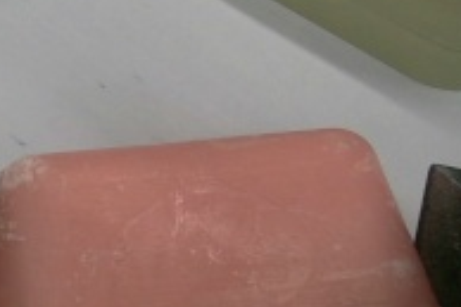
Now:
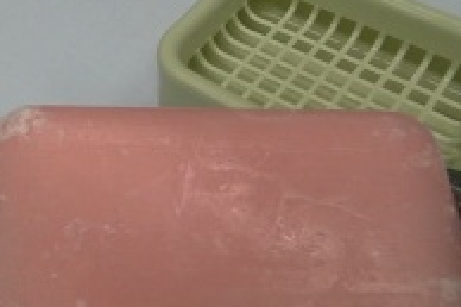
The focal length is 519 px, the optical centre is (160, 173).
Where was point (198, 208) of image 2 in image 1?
moved
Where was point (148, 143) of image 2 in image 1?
moved
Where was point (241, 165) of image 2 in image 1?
moved
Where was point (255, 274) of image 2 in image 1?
moved
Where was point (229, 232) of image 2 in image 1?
moved
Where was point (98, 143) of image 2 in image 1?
moved
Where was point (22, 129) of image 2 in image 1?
moved
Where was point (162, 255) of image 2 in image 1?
moved
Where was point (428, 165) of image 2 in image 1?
moved
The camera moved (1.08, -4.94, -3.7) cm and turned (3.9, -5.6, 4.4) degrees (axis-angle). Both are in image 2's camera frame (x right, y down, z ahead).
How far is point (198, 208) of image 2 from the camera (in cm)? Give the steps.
Same point in image 1: it moved, so can't triangulate
Depth ≈ 7.6 cm
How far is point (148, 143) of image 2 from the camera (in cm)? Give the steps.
Same point in image 1: it moved, so can't triangulate
Depth ≈ 8.1 cm
